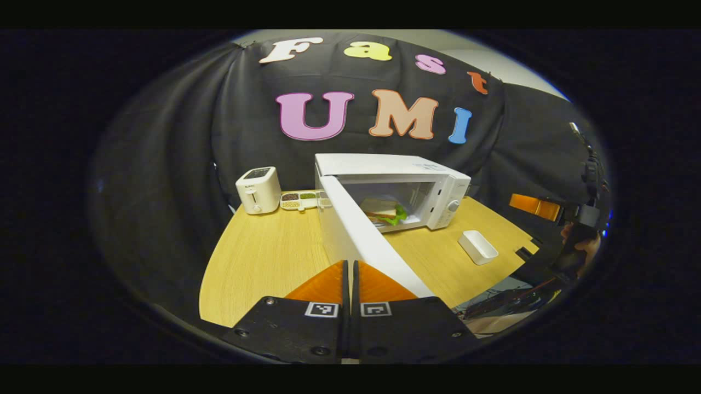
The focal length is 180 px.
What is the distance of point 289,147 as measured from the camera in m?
0.682

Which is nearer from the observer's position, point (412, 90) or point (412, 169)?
point (412, 169)

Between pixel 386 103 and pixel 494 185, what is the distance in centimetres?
91.7

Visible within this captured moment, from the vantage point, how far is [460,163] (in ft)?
2.733

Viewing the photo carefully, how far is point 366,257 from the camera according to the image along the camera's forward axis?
14.7 cm

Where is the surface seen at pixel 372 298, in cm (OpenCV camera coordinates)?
(1.3, 6.5, 8.6)

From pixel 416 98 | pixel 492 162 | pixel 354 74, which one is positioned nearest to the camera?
pixel 354 74

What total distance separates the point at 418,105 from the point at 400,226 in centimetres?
63.1

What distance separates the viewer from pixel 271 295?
10.96 inches

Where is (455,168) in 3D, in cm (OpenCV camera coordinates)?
(60.5, -20.2, 85.7)

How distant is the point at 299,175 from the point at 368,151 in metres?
0.336

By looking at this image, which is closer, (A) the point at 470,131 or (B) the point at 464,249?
(B) the point at 464,249

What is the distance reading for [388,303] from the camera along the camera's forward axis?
0.239 ft

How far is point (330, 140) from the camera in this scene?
0.694 meters

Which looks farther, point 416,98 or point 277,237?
point 416,98

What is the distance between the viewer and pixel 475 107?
25.32 inches

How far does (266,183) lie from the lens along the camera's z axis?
52.8cm

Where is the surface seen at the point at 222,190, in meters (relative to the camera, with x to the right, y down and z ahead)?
(-0.595, -0.046, 0.662)

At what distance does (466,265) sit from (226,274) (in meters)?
0.625

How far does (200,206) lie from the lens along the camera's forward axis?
0.513m

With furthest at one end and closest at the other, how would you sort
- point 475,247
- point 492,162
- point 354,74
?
point 492,162 → point 354,74 → point 475,247

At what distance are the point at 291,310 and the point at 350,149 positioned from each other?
733 mm

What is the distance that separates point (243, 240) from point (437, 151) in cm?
98.8
